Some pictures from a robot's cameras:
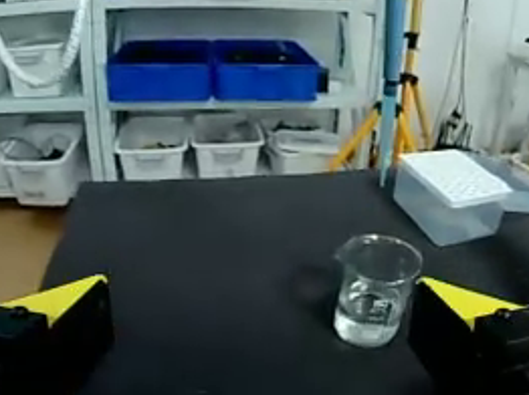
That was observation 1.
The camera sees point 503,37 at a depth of 2.34 m.
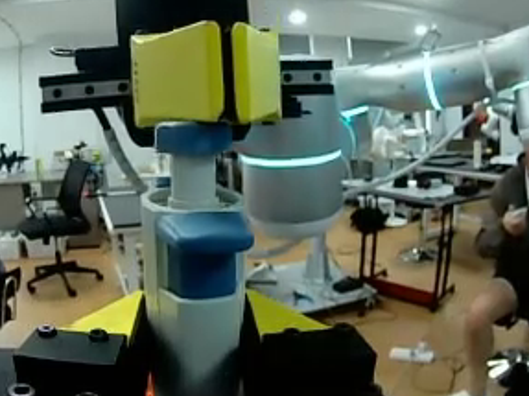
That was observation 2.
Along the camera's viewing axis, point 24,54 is 4.22 m out.
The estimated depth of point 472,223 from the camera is 4.11 m.
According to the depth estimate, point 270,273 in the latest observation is 2.78 m from the camera.
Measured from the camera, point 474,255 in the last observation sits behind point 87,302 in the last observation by 0.71 m.
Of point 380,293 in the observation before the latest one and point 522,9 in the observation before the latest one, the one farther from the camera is point 522,9 in the observation before the latest one.
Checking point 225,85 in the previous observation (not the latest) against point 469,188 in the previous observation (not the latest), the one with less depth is point 469,188 in the previous observation (not the latest).
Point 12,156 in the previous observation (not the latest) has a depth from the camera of 1.61 m.
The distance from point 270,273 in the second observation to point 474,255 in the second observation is 1.92 m.
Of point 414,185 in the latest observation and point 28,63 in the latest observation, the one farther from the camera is point 28,63 in the latest observation.
